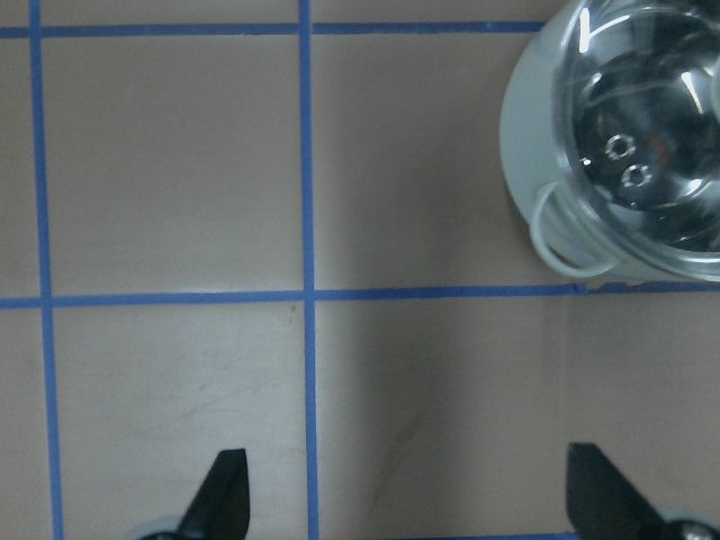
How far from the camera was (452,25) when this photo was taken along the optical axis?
464mm

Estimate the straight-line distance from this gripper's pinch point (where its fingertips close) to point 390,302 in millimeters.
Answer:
320

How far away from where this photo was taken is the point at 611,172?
44.0cm

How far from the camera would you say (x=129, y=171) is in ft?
1.531

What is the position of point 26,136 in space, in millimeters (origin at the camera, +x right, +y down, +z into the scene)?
(-302, -118, 463)

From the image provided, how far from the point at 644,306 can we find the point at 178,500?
0.471m

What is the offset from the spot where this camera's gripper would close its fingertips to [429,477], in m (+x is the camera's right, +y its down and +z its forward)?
(0.049, 0.138, 0.330)

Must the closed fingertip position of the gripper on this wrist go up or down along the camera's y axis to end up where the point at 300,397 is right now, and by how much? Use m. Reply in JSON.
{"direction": "down", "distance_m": 0.061}

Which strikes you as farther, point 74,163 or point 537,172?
point 74,163

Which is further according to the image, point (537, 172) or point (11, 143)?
point (11, 143)

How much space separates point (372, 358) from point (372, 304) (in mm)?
50

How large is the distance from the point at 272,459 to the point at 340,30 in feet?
1.300

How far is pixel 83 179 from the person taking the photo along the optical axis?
46.6 centimetres

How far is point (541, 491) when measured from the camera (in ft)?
1.618

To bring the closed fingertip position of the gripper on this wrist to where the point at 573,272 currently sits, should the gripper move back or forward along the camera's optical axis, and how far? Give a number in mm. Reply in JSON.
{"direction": "forward", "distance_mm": 204}

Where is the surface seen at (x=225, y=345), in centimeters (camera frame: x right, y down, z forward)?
(-12.8, 7.1, 47.9)

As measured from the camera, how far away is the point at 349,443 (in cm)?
48.7

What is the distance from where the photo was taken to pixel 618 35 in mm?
418

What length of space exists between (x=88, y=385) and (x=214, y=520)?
1.412 feet

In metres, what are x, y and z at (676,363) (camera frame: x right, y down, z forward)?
(0.293, 0.089, 0.487)

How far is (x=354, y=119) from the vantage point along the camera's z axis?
46.8cm

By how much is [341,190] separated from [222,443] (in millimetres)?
259

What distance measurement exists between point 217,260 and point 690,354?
44.8 cm

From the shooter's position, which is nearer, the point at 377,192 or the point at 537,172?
the point at 537,172

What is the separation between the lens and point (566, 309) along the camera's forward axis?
1.582 ft
